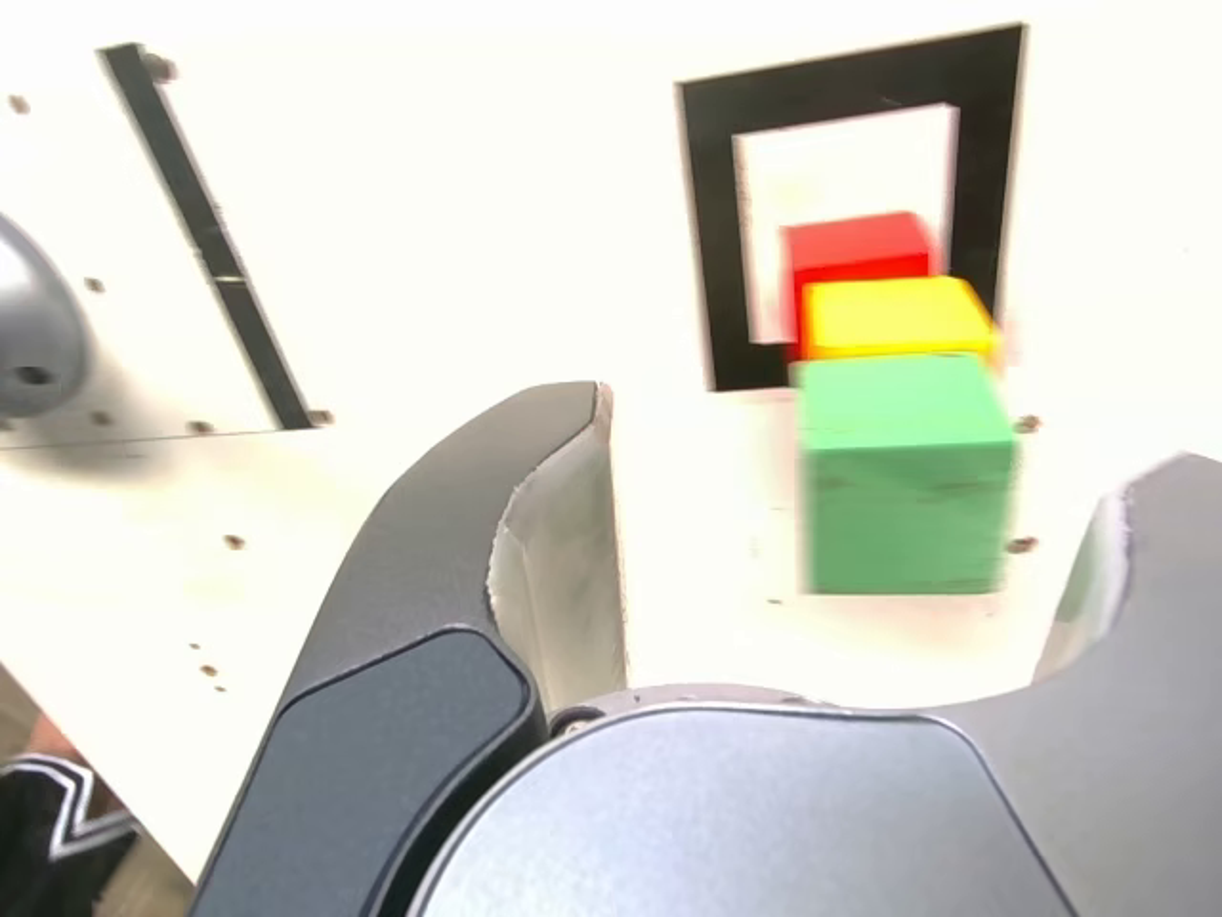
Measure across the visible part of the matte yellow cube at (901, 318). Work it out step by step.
Actual size ≈ 4.3 cm
Endpoints: (807, 316), (990, 320)
Size in the image = √((990 − 807)² + (320 − 316)²) = 183 px
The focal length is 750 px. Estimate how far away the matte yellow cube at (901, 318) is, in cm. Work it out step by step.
Distance from the camera = focal length × actual size ÷ size in the image = 750 × 4.3 ÷ 183 = 17.6 cm
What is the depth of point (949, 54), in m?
0.21
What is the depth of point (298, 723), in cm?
6.7
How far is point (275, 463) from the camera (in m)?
0.34
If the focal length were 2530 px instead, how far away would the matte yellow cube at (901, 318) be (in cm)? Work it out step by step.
Distance from the camera = focal length × actual size ÷ size in the image = 2530 × 4.3 ÷ 183 = 59.4 cm
